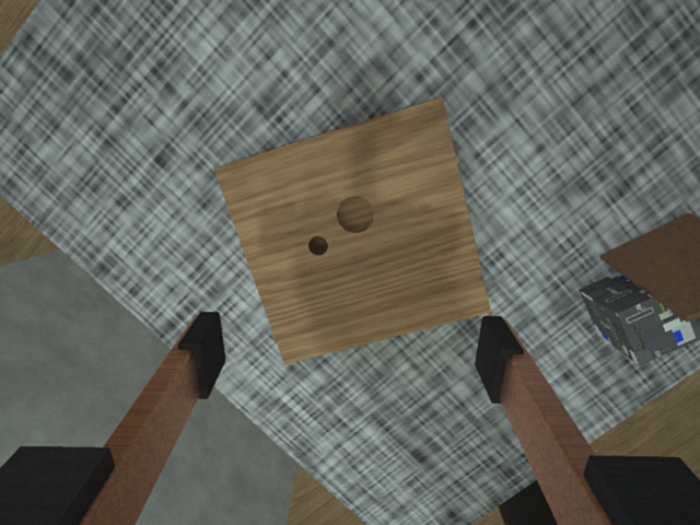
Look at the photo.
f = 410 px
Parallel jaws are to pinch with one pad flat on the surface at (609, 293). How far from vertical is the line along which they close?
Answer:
around 90 deg
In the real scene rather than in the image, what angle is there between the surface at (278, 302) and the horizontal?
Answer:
around 0 deg
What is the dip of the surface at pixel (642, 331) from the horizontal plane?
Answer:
around 0 deg
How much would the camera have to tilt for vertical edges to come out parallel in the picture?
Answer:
around 76 deg
